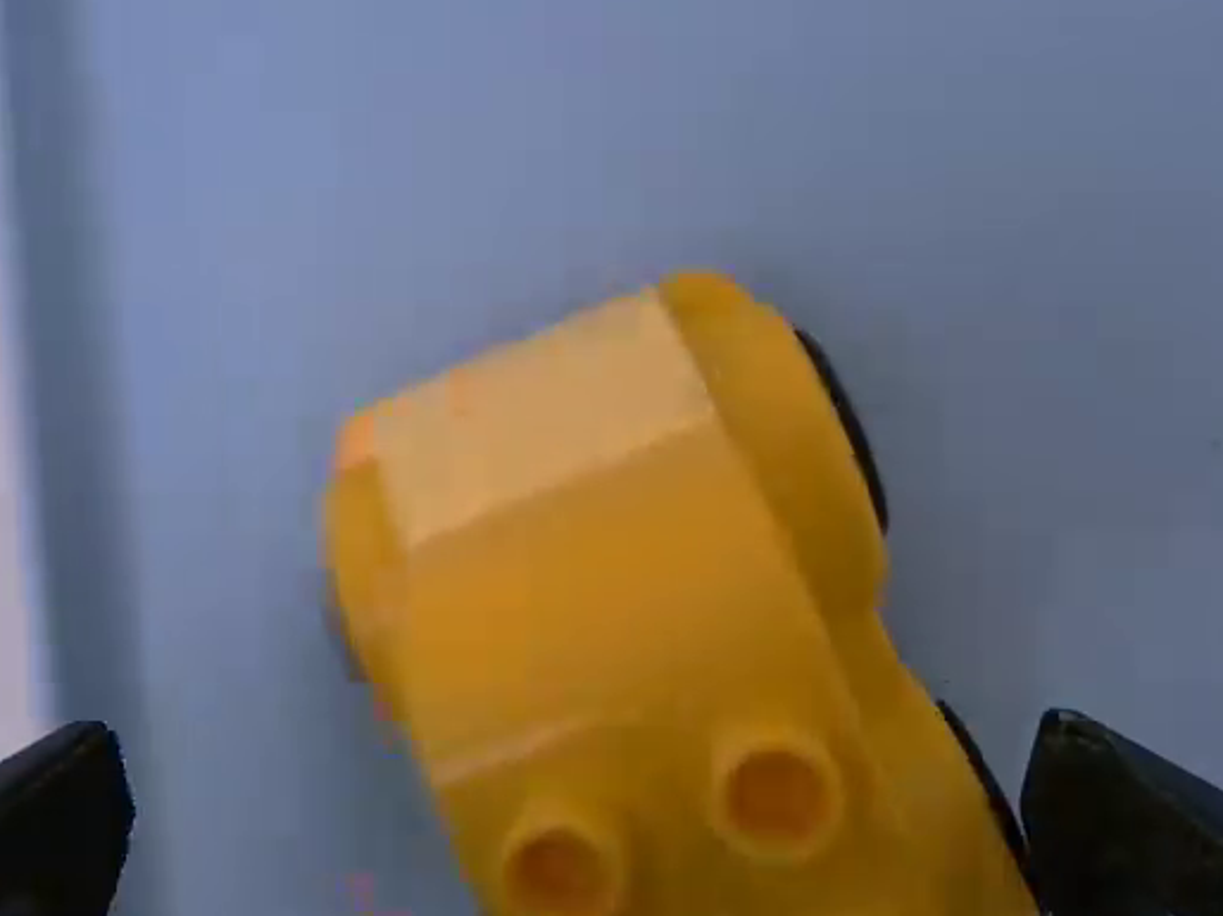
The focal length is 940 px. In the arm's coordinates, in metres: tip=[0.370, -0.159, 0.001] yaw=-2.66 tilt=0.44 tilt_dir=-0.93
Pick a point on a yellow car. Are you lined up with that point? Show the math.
Yellow car: at (598, 617)
Going straight down, the gripper lands at: (573, 769)
Offset right in the picture ≈ 0.004 m
Offset up in the picture ≈ 0.018 m
Picture right, in the arm's axes = (cos(yaw), sin(yaw)) = (cos(-2.66), sin(-2.66)) = (-0.886, -0.463)
Picture up, in the arm's axes = (-sin(yaw), cos(yaw)) = (0.463, -0.886)
Move = offset right × picture right + offset up × picture up = 0.004 × (-0.886, -0.463) + 0.018 × (0.463, -0.886) = (0.005, -0.018) m
New position = tip + move = (0.370, -0.159) + (0.005, -0.018) = (0.375, -0.177) m
Length of the move = √(0.005² + (-0.018)²) = 0.019 m
Lined up (within 0.02 m)? 0.019 < 0.02, so yes
